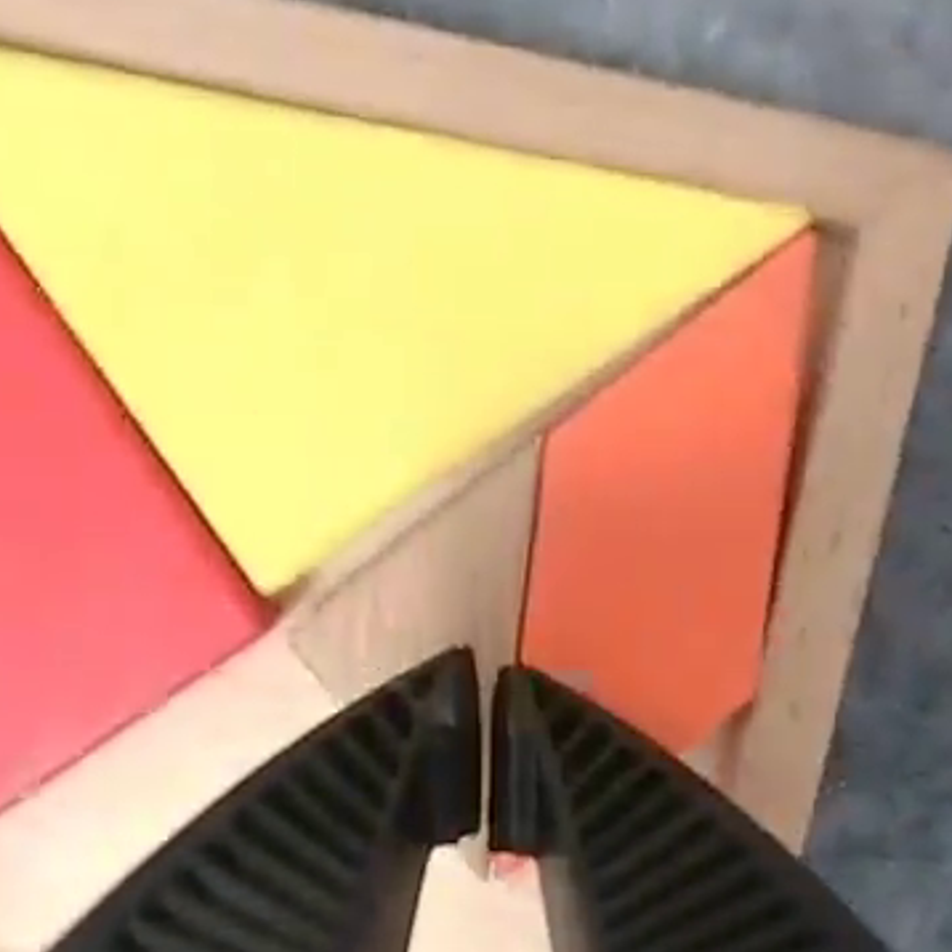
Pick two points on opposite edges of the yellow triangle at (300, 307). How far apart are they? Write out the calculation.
True span ~ 4.7 cm
Edge pixels: (247, 574), (339, 118)
Apparent span = sqrt((339 - 247)**2 + (574 - 118)**2) = 465 px
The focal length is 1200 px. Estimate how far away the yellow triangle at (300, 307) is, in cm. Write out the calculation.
Depth = focal length * true span / apparent span = 1200 * 4.7 / 465 = 12.1 cm
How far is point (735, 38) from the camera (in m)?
0.128
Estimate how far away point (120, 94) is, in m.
0.119
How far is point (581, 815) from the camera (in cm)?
10.2
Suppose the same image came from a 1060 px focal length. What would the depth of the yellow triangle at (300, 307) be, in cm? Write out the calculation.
Depth = focal length * true span / apparent span = 1060 * 4.7 / 465 = 10.7 cm
